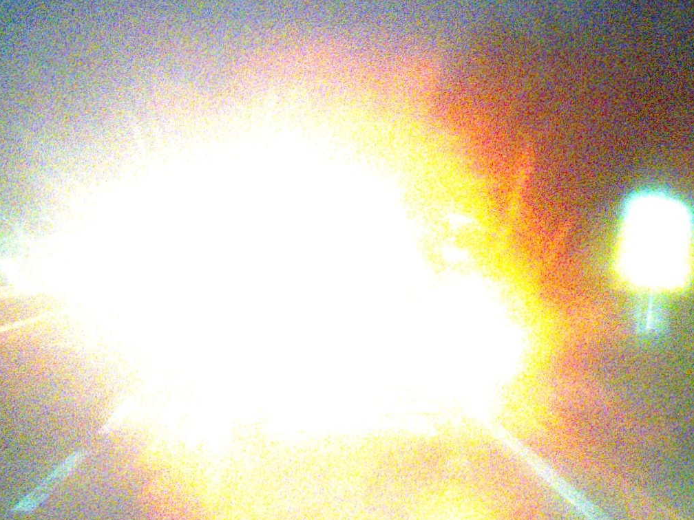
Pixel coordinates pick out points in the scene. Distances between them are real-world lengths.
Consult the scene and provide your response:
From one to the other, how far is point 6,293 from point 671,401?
19.5 metres

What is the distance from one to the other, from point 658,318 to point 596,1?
17.9 ft

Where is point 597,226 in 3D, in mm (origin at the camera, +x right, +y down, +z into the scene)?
(4253, -561, 40091)

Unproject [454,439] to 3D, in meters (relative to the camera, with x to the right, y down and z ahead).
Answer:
(0.76, 1.27, 16.73)

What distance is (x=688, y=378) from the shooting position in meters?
39.8

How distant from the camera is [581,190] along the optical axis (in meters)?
40.1

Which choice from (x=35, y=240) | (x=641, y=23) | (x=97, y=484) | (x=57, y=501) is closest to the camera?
(x=57, y=501)

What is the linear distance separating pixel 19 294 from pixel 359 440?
38660mm

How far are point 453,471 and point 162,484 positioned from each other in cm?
212

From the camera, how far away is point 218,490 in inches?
609

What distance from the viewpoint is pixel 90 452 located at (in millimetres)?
17455

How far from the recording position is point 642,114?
132 feet

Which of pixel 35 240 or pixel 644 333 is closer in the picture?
pixel 644 333

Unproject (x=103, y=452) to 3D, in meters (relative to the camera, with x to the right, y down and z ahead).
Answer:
(-1.84, 1.45, 17.88)

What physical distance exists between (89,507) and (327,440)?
2.54 m

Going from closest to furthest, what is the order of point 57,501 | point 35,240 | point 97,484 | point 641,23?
point 57,501, point 97,484, point 641,23, point 35,240

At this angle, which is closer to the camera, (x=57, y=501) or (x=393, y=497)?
(x=57, y=501)

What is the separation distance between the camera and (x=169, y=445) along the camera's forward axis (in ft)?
54.4

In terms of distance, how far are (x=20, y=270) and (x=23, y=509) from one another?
4081 centimetres

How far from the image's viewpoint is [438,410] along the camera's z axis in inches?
645

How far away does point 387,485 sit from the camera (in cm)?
1648

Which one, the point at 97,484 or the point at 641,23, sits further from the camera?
the point at 641,23

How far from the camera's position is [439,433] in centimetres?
1664
